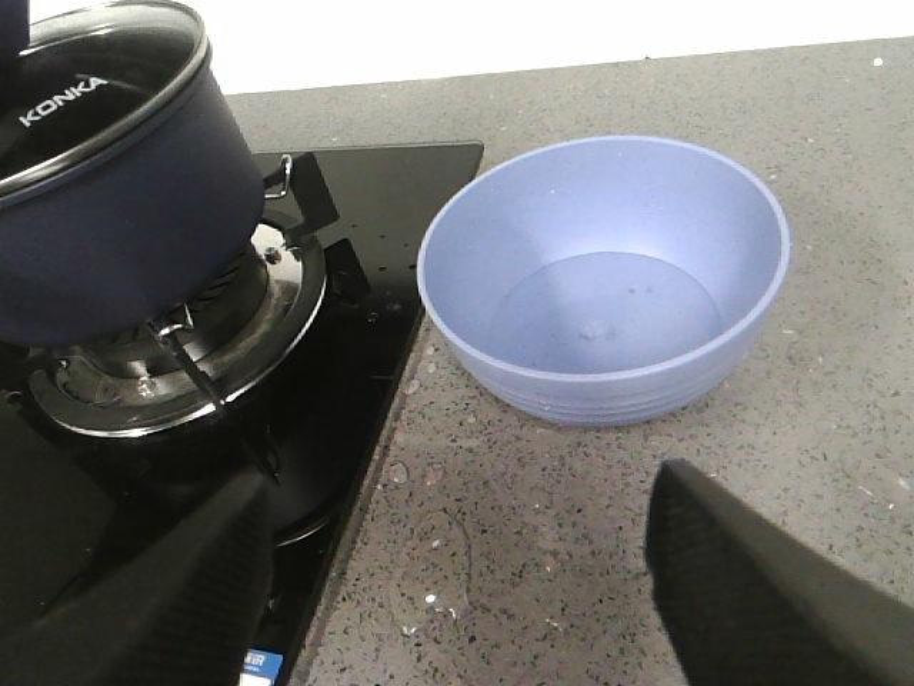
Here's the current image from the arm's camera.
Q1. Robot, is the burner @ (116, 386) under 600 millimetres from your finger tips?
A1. yes

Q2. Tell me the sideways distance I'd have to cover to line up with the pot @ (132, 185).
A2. left 130 millimetres

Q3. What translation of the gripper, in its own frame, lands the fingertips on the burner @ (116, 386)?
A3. left 180 millimetres; down 88 millimetres; forward 241 millimetres

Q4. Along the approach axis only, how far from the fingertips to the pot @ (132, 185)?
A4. 187 millimetres

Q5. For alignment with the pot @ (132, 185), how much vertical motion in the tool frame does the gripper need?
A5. up 26 millimetres

